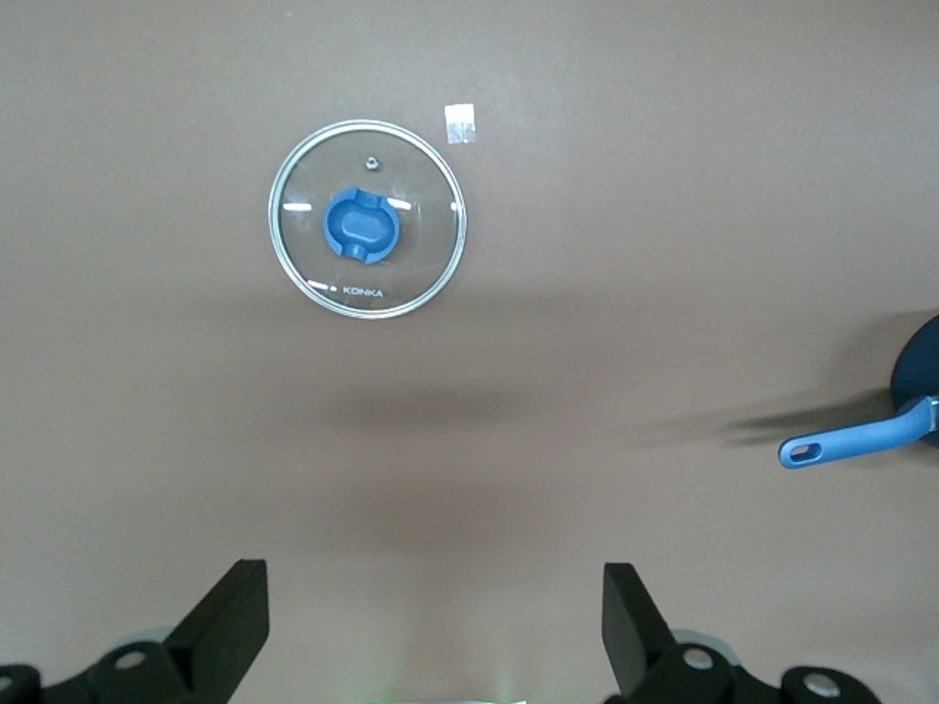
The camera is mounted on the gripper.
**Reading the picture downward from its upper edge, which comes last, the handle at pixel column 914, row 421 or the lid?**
The handle

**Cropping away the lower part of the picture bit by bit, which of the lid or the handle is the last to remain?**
The lid

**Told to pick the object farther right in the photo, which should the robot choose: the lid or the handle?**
The handle

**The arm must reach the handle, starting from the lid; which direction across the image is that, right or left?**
Right

